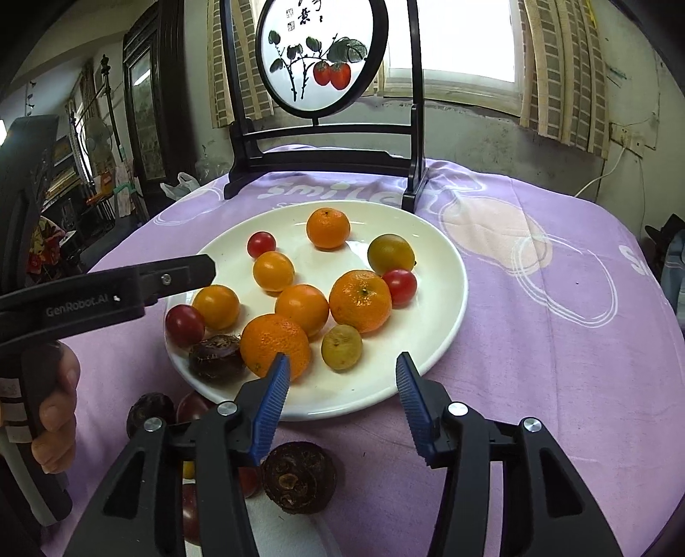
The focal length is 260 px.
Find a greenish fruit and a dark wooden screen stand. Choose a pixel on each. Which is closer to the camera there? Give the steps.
Greenish fruit: pixel (391, 254), depth ~ 21.3 cm
Dark wooden screen stand: pixel (325, 160), depth ~ 41.4 cm
Comparison: 21.3 < 41.4
Answer: greenish fruit
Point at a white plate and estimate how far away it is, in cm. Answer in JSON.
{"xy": [445, 274], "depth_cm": 20.4}
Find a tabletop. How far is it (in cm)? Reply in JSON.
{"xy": [557, 343], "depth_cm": 16.4}
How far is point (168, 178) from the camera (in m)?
1.187
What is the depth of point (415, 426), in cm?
8.4
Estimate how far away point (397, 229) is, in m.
0.266
